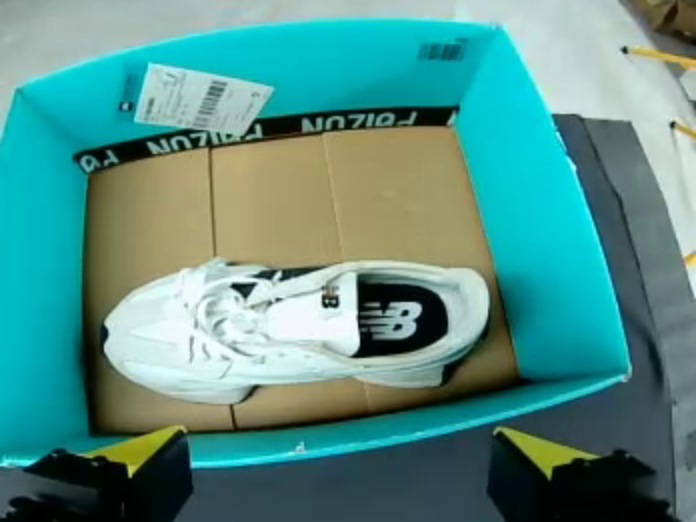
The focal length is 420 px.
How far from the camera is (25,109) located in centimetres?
25.3

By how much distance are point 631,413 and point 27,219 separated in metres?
0.590

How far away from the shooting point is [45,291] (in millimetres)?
276

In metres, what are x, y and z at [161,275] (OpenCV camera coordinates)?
(-0.169, 0.011, 0.354)

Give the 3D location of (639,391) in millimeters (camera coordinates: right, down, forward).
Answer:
(313, 135, 357)

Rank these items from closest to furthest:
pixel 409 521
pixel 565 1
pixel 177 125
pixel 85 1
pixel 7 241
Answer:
pixel 7 241
pixel 409 521
pixel 177 125
pixel 85 1
pixel 565 1

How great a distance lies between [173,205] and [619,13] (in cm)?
275.9

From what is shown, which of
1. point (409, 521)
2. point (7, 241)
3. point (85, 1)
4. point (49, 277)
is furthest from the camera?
point (85, 1)

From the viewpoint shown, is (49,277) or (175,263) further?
(175,263)

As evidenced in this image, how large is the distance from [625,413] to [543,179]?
10.60 inches

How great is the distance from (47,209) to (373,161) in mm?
308

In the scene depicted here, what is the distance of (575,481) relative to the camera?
0.065 m

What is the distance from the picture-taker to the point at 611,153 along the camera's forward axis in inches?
17.86

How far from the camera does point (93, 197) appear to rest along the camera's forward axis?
0.371m

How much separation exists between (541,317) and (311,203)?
8.90 inches

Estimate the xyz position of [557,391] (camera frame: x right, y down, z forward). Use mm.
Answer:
(128, 78, 226)

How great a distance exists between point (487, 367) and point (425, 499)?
0.128m

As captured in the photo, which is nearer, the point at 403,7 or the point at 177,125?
the point at 177,125

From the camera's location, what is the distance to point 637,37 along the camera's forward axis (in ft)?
5.801

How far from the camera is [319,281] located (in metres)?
0.264

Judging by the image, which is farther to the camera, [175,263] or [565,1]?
[565,1]

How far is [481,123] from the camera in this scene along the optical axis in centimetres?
36.1

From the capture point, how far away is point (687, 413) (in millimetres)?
353
